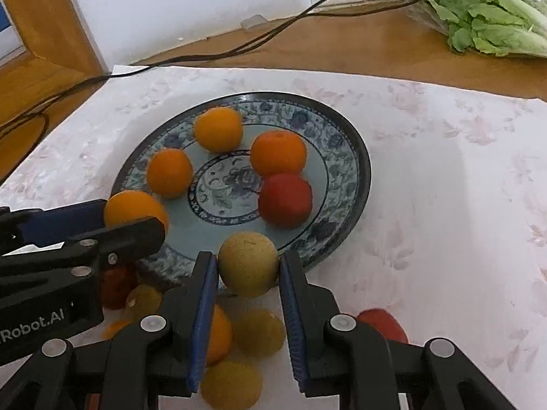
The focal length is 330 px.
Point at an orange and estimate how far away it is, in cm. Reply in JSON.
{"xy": [134, 211], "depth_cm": 16.5}
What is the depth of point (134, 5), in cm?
39.9
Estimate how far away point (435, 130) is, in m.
0.223
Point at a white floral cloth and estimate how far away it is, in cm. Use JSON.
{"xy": [490, 219], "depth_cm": 16.1}
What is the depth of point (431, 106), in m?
0.243
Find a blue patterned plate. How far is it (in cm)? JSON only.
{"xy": [345, 160], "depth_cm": 20.8}
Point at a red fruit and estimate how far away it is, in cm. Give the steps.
Position in the image: (285, 200)
Edges: (282, 228), (289, 173)
Size in the image = √((289 - 282)² + (228 - 173)²) = 55 px
True size ≈ 3.0 cm
Distance = focal length · true size / size in the image = 330 · 3.0 / 55 = 18.0 cm
